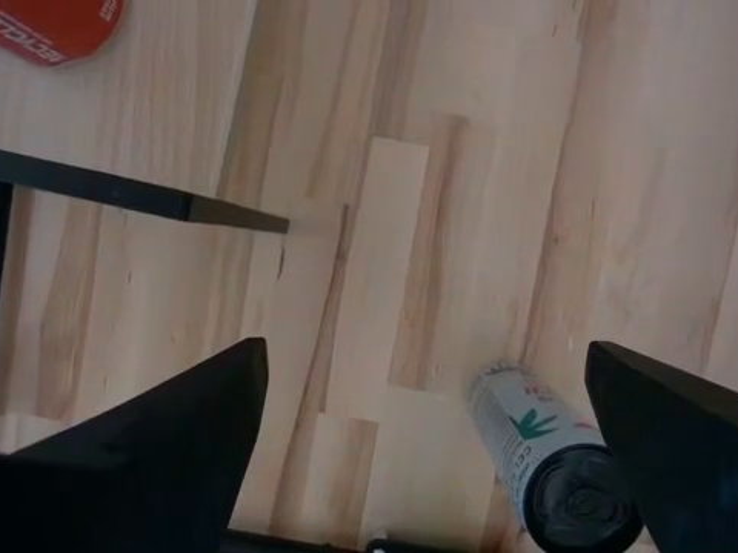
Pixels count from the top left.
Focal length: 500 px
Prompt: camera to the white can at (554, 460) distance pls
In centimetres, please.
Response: 20.7 cm

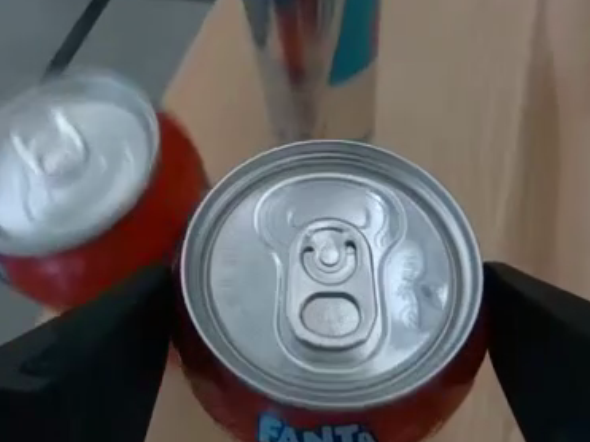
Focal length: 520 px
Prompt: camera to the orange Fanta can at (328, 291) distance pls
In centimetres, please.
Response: 9.0 cm

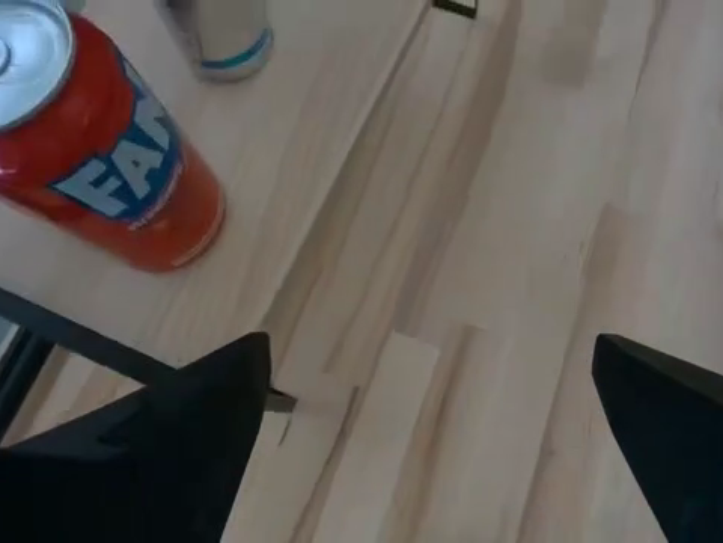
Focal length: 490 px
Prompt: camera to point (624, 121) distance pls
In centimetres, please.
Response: 42.0 cm

